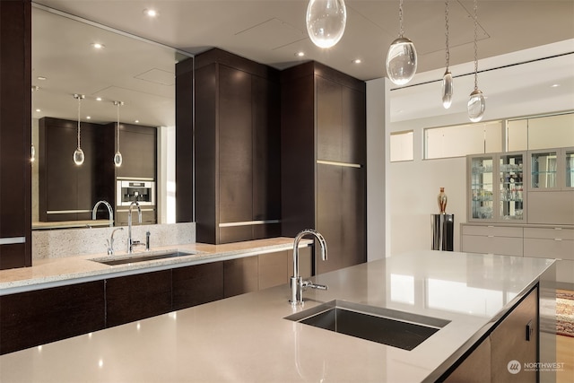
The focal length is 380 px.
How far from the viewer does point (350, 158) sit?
4.45 meters

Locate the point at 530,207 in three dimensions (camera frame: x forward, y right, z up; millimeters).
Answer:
(5770, 3693, -245)

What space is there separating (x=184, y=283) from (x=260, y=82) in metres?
2.26

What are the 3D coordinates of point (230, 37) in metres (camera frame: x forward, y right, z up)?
(3.33, -0.49, 1.35)

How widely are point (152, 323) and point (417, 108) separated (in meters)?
6.35

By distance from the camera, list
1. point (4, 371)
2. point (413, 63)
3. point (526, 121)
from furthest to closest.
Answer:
point (526, 121)
point (413, 63)
point (4, 371)

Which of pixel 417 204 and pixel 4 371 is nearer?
pixel 4 371

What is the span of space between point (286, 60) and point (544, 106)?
4.53 m

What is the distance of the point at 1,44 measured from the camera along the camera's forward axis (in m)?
2.35

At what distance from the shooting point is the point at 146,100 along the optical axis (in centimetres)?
349

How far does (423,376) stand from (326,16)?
1162 mm

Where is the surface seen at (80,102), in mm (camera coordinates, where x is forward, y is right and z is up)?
(3037, -1650, 709)

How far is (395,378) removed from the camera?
0.91 meters

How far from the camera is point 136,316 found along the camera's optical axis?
2551mm

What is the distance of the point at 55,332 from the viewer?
7.12ft

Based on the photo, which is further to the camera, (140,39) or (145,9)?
(140,39)

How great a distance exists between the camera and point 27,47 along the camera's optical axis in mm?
2469

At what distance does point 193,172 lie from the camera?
3750 millimetres

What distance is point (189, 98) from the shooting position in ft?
12.3

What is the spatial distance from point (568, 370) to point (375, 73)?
332 cm

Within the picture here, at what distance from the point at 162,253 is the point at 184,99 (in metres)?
1.52

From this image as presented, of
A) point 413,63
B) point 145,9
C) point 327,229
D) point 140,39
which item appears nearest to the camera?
point 413,63

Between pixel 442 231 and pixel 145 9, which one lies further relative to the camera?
pixel 442 231
